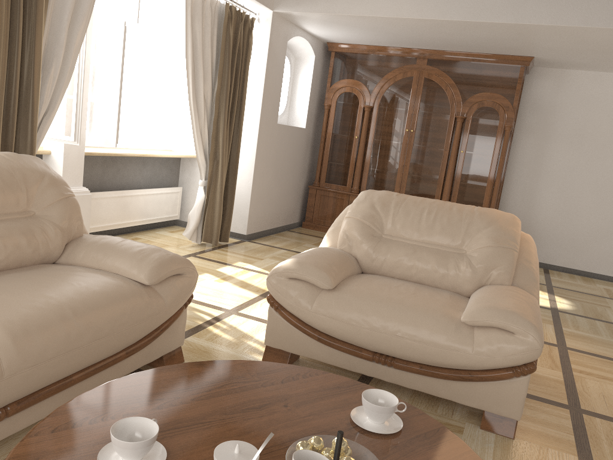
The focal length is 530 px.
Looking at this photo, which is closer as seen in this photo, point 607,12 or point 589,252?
point 607,12

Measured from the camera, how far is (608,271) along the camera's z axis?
6104 millimetres

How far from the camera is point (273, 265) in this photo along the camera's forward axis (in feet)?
15.5

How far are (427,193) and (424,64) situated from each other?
1.47 m

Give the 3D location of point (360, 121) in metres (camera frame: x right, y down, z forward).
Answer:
(0.65, -1.31, 6.44)

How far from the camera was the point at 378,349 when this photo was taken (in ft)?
8.08

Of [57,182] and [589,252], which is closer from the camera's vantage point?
[57,182]

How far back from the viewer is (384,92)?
20.6 feet

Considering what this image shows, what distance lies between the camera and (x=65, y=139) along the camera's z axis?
368 cm

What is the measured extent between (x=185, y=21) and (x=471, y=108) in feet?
10.8

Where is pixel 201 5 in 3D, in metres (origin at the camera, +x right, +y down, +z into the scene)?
(-0.86, -1.85, 4.37)

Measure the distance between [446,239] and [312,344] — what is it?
94cm

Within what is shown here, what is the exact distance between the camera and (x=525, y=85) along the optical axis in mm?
6216

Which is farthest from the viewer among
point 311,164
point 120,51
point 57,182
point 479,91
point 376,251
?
point 311,164

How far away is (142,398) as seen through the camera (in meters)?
1.46

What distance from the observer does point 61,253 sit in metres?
2.41

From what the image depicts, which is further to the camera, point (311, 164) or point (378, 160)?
point (311, 164)

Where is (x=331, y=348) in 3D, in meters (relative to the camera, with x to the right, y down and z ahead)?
(0.12, 0.58, 2.59)

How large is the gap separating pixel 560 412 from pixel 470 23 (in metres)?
3.33

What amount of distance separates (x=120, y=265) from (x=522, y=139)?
17.6 feet

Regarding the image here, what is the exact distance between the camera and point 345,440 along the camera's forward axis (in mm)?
1263

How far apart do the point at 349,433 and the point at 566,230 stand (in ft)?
18.5

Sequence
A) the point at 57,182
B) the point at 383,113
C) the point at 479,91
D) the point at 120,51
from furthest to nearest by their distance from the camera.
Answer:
the point at 383,113, the point at 479,91, the point at 120,51, the point at 57,182
